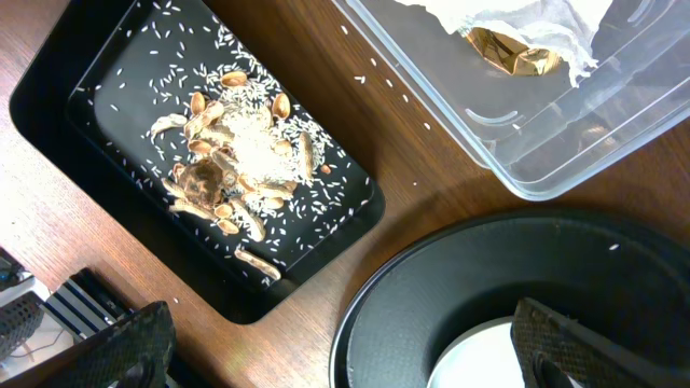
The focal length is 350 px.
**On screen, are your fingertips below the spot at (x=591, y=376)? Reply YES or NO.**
NO

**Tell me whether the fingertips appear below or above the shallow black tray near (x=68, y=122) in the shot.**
below

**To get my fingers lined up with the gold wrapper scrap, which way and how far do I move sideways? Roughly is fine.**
right 12cm

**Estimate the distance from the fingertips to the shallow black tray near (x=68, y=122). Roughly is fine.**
35cm

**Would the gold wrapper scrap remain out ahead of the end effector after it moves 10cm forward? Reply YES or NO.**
YES

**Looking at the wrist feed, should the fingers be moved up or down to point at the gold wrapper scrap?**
up

